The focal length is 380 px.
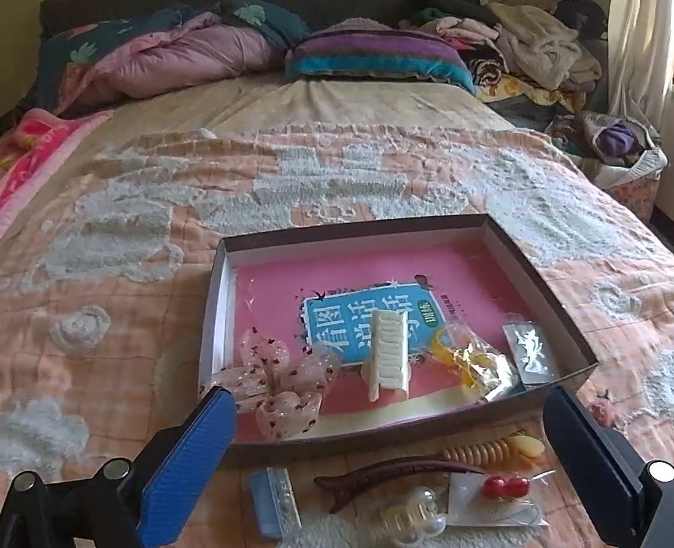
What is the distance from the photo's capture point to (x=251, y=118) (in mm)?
788

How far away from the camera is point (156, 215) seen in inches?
18.53

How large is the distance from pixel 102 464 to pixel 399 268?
13.26 inches

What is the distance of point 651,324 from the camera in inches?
12.70

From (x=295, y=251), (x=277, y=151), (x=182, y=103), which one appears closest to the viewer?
(x=295, y=251)

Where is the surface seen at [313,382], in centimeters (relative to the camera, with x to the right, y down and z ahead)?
(-1.8, 7.6, 25.9)

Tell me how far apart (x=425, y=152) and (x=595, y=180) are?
3.358 feet

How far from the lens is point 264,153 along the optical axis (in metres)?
0.613

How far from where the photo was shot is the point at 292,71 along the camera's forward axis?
105.9 cm

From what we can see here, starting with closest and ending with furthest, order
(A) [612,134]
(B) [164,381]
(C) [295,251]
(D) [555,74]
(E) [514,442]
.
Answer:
(E) [514,442], (B) [164,381], (C) [295,251], (A) [612,134], (D) [555,74]

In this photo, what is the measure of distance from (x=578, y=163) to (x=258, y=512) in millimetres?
1560

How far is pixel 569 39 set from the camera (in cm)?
132.2

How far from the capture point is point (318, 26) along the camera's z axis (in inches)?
63.89

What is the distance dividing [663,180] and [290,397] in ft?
6.284

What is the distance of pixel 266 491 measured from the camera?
0.197m

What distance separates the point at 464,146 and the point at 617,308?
0.444m

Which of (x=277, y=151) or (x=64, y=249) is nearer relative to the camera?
(x=64, y=249)

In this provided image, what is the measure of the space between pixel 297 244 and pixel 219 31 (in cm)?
108.7

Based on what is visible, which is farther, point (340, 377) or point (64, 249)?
point (64, 249)

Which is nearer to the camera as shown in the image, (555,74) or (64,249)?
(64,249)

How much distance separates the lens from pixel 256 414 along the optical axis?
239 mm

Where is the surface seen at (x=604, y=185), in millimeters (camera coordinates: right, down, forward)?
(1032, -364, 1179)

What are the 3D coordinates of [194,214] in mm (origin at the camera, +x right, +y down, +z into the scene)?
(-188, -78, 469)
